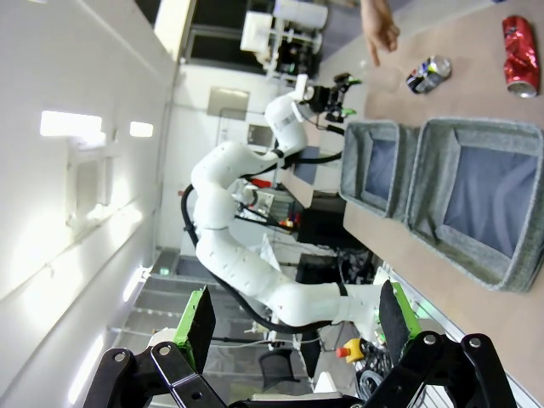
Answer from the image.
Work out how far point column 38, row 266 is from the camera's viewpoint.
About 191.3 cm.
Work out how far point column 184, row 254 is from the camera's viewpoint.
About 590.3 cm.
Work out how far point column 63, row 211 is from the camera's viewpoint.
About 228.1 cm.
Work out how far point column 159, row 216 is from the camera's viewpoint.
About 577.8 cm.
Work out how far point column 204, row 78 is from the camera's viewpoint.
About 523.9 cm.
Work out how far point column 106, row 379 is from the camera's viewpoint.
About 8.4 cm.
